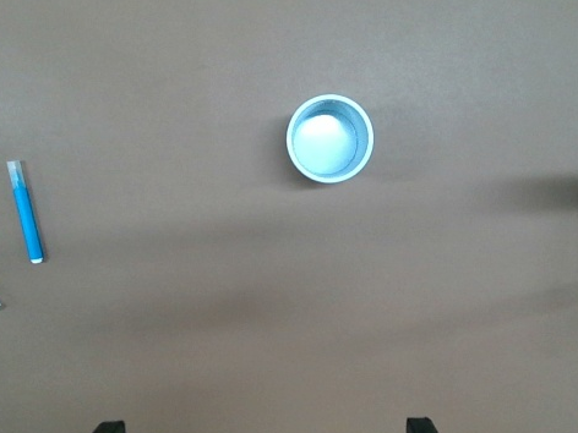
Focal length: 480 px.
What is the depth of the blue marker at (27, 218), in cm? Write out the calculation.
Actual size ≈ 13.1 cm
Opposite edges: (13, 162), (38, 262)
Apparent size = √((38 − 13)² + (262 − 162)²) = 103 px
Distance from the camera = focal length × actual size / apparent size = 480 × 13.1 / 103 = 61.0 cm
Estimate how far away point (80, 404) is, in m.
0.67
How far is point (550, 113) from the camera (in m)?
0.57
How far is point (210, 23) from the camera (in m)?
0.56
